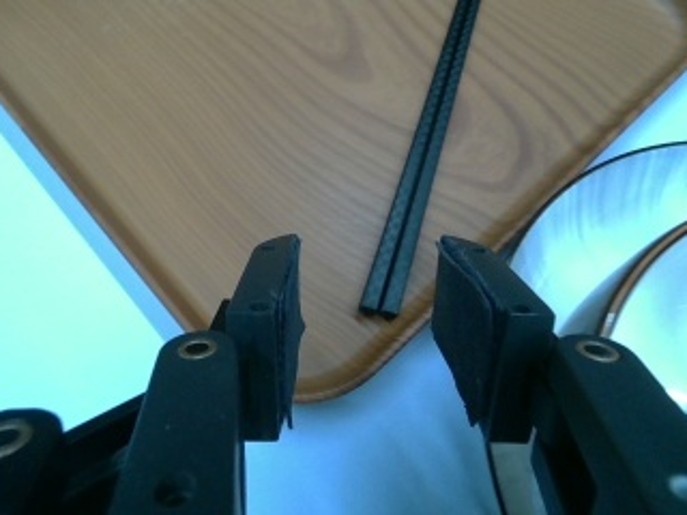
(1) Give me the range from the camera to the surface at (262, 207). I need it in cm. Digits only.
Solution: 16.9
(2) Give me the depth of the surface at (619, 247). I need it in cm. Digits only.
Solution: 16.3
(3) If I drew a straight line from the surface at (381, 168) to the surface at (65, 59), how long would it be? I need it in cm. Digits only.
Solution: 14.0
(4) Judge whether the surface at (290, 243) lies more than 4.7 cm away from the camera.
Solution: Yes.
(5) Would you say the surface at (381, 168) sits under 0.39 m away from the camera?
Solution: Yes.
